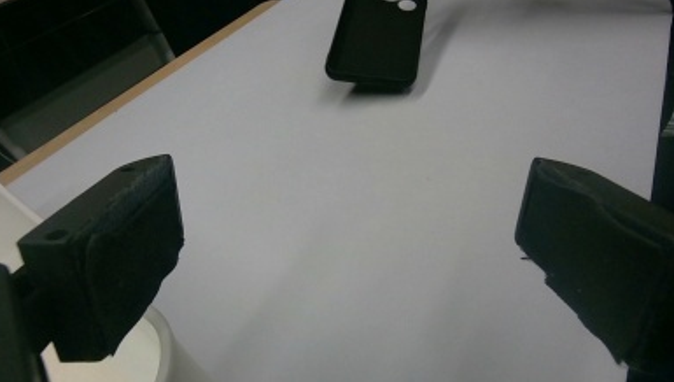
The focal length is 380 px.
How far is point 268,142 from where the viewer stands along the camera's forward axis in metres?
0.323

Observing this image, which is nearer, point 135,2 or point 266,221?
point 266,221

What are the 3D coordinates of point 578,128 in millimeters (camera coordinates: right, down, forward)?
(158, -41, 252)

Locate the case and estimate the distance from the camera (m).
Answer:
[382,25], 0.344 m

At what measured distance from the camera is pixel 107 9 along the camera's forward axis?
164.9 centimetres

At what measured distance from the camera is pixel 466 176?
0.798ft

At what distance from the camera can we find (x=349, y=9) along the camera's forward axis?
1.152ft

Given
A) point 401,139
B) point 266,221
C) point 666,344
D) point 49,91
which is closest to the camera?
point 666,344

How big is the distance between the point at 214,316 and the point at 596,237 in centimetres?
18.7

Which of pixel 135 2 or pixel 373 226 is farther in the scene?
pixel 135 2

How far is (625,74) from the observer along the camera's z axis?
0.930ft

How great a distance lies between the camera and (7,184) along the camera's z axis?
1.344 ft

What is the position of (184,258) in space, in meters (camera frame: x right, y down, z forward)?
(-0.099, 0.044, 0.244)

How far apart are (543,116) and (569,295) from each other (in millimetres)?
224

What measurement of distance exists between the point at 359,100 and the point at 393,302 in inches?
7.91

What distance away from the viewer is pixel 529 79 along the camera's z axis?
0.999ft

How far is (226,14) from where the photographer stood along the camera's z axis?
2.432m

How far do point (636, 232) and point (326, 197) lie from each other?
0.200 metres
